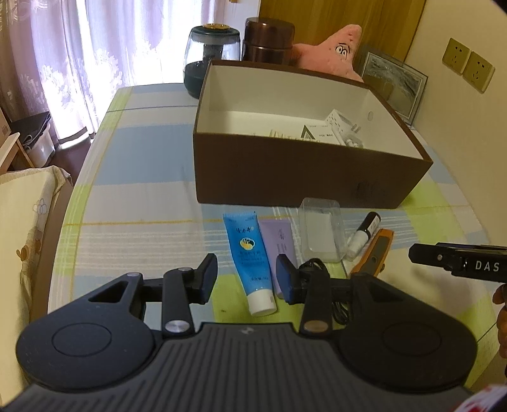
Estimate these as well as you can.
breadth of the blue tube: 39 mm.
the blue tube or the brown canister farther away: The brown canister.
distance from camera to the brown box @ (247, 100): 453 mm.
